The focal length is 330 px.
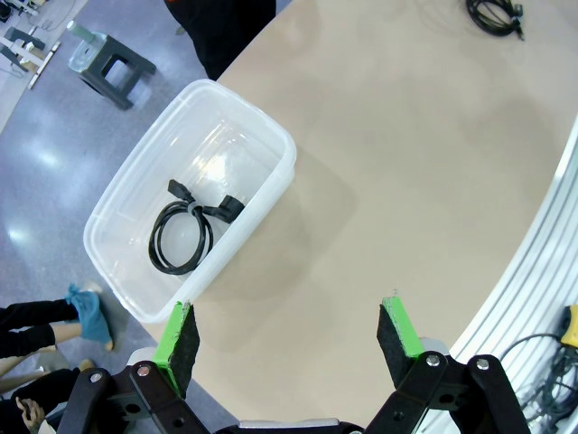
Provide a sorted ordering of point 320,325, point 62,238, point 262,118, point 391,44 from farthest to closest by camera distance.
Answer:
point 62,238 → point 391,44 → point 320,325 → point 262,118

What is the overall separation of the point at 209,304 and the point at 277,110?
34.4cm

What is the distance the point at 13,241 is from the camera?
6.112ft

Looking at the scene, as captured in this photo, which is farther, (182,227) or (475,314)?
(182,227)

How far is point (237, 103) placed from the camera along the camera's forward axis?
16.98 inches

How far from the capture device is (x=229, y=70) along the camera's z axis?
0.574m

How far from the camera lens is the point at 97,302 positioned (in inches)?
60.07

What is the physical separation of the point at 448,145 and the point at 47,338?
5.446 ft

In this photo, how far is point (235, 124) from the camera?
52.6 cm

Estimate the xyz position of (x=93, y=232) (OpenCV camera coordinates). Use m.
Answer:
(-0.311, 0.016, 0.461)

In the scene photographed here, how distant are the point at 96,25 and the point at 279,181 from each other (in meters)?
2.664

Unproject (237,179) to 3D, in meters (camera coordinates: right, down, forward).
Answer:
(-0.084, -0.071, 0.531)

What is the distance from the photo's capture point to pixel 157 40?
176.3cm

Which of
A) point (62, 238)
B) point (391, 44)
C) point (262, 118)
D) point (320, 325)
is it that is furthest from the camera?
point (62, 238)

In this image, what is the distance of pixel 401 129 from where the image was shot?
19.19 inches

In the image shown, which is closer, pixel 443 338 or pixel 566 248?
pixel 443 338

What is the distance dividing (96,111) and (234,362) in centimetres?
198.4

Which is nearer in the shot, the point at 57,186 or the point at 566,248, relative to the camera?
the point at 566,248

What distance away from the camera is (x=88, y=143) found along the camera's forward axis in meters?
1.771

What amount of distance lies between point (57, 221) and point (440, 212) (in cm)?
215.1

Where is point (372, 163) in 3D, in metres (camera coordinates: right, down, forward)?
(0.131, -0.092, 0.491)

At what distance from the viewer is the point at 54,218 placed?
5.785 ft

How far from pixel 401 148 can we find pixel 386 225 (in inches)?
4.88
